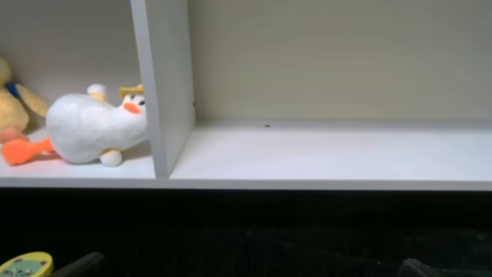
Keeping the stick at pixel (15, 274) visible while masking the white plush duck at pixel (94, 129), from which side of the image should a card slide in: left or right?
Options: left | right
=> right
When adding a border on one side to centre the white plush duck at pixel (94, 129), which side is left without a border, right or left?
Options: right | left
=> right
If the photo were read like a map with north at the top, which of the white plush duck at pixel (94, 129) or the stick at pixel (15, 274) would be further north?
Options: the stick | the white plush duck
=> the white plush duck
